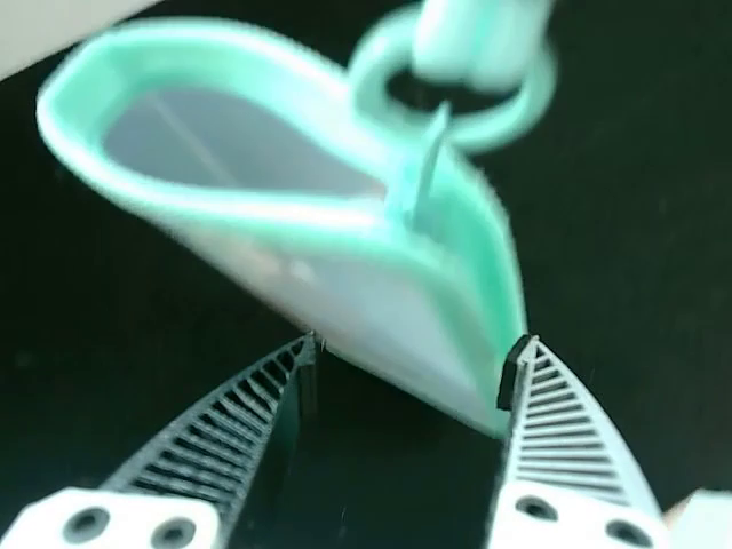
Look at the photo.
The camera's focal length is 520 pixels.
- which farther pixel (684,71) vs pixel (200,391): pixel (684,71)
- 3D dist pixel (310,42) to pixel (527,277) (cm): 25.0
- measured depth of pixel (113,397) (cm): 32.1
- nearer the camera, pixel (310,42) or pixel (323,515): pixel (323,515)
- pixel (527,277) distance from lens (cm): 33.6
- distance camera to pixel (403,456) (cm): 30.0
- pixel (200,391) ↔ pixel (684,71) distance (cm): 41.4
